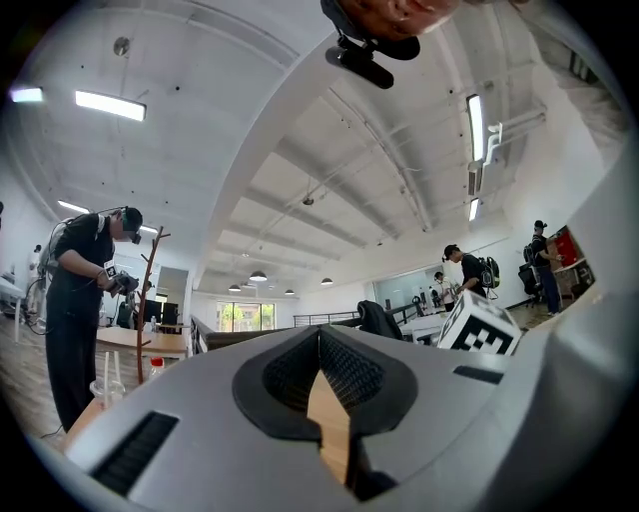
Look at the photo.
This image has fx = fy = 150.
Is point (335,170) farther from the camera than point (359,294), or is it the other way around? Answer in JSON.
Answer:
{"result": "point (359,294)"}
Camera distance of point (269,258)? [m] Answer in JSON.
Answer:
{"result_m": 5.97}
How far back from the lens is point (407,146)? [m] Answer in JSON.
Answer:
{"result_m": 2.07}
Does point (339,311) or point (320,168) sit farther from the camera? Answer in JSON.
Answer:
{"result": "point (339,311)"}
